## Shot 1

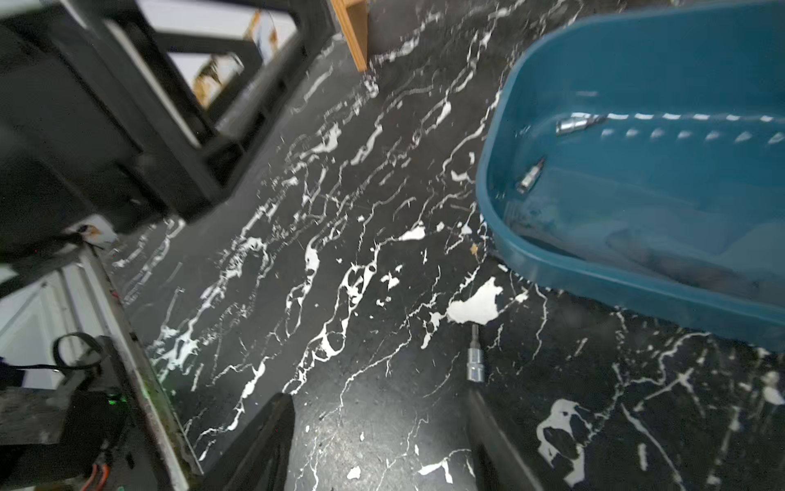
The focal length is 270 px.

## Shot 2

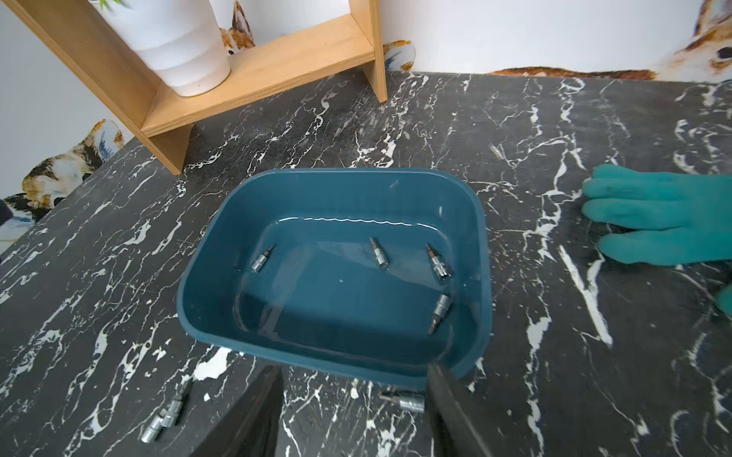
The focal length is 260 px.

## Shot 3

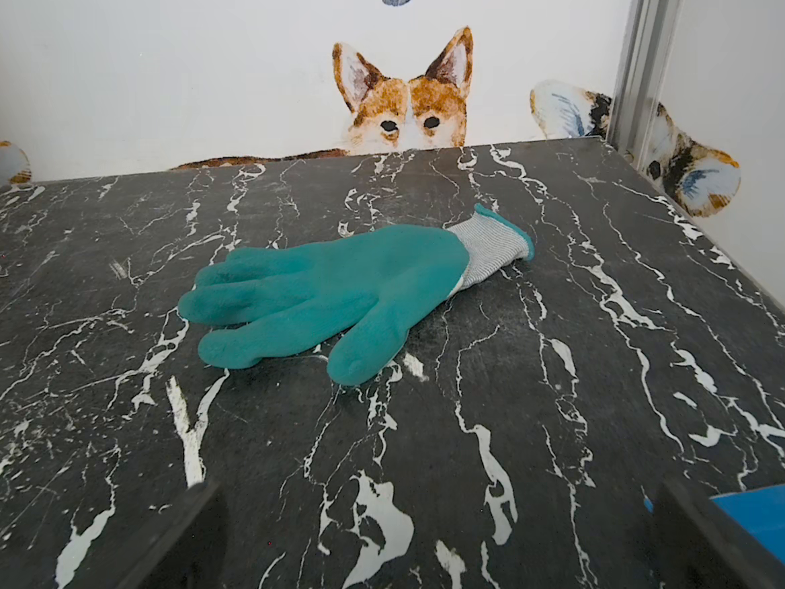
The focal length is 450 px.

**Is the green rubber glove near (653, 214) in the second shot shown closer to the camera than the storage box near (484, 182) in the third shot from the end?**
Nope

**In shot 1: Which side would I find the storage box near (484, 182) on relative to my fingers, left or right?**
Right

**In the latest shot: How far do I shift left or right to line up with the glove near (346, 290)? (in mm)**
62 millimetres to the left

